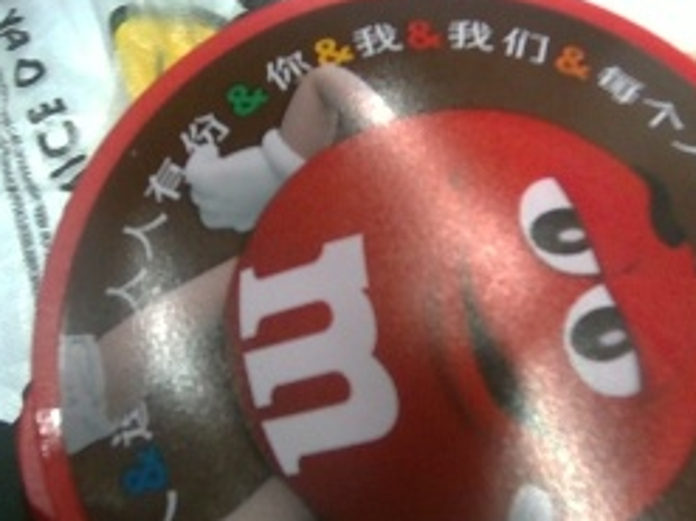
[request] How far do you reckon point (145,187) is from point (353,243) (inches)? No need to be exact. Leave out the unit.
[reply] 1
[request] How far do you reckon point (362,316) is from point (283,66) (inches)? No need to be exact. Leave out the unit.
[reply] 1
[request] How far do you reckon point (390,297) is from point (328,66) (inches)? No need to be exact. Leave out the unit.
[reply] 1
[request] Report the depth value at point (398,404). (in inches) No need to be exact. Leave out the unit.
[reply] 2
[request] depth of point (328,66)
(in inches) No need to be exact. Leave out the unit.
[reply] 3
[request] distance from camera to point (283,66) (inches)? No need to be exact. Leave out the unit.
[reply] 3
